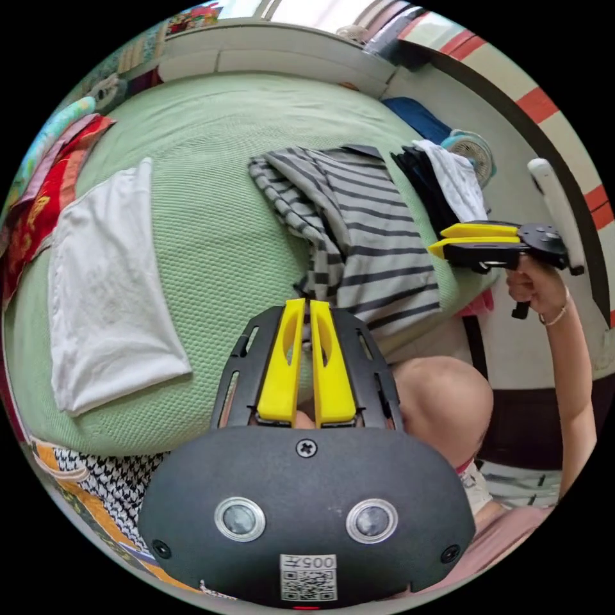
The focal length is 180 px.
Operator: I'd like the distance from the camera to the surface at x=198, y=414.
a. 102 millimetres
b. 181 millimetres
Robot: b
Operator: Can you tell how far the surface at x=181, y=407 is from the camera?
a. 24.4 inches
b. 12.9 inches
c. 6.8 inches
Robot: c
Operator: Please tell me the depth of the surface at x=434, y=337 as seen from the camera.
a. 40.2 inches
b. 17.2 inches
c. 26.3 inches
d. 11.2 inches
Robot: a
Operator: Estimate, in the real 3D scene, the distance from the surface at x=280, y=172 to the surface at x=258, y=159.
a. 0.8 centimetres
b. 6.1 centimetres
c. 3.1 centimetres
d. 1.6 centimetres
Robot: b
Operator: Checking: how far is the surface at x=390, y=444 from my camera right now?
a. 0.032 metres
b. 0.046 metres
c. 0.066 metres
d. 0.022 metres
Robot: b
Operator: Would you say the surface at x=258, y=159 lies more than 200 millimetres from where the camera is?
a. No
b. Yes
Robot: b
